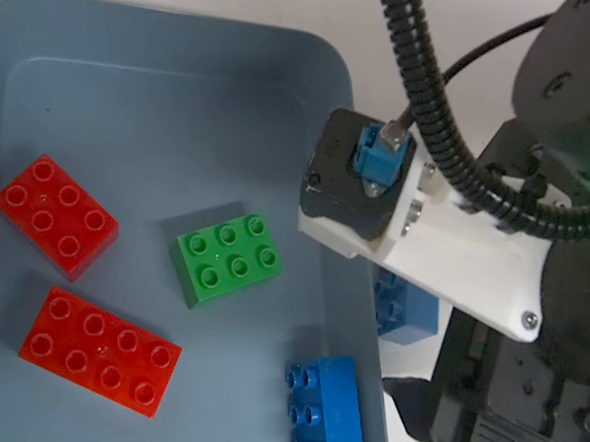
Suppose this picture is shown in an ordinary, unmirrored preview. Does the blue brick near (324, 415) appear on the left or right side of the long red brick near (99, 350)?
Right

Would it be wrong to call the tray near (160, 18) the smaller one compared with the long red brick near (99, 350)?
Yes

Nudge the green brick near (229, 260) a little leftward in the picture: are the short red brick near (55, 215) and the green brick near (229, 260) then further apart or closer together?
Closer together

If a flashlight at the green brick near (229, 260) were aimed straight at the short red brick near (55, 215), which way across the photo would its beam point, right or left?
Left

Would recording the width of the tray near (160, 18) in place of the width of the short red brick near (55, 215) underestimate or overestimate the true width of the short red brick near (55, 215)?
Overestimate

